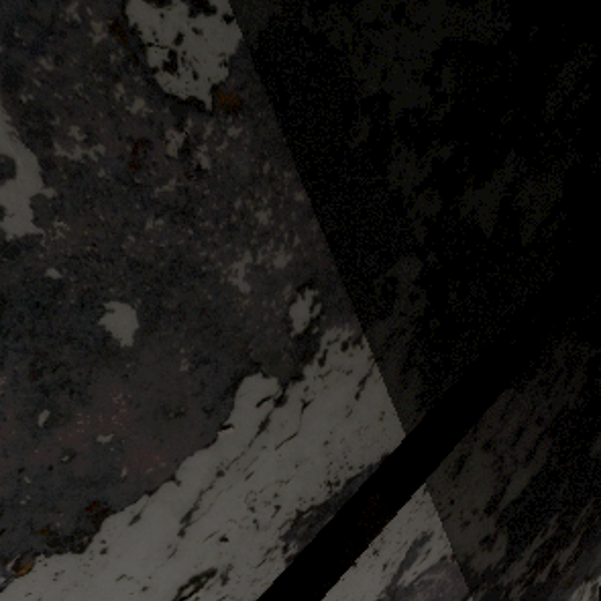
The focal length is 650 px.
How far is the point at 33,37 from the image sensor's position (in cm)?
327

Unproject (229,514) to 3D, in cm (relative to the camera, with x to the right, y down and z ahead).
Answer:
(-55, 166, 493)

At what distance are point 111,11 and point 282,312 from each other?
6.45 ft

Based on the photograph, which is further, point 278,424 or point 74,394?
point 278,424

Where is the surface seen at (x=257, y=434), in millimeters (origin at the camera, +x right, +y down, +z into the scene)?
(-314, 1021, 4868)

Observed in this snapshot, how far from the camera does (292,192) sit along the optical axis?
440 cm

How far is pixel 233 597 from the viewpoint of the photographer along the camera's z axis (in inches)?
208

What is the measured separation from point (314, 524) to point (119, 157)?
3.53m

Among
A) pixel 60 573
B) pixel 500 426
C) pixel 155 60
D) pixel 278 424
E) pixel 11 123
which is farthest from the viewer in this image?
pixel 500 426

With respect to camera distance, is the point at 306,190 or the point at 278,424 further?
the point at 278,424

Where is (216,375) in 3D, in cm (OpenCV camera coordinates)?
(-54, 53, 445)

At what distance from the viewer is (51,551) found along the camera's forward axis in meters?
4.02

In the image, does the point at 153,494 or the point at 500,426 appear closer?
the point at 153,494

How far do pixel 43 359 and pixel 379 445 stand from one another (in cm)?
325

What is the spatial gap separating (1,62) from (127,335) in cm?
141

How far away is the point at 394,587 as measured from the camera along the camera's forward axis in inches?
280

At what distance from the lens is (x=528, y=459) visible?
8.42 metres

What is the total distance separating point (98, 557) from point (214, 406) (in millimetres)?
1243

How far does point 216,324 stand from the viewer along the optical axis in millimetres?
4327

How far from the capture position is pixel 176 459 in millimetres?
4435

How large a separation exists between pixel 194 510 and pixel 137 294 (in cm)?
172

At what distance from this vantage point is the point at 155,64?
11.9 feet

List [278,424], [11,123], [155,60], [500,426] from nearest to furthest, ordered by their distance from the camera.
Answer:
[11,123]
[155,60]
[278,424]
[500,426]
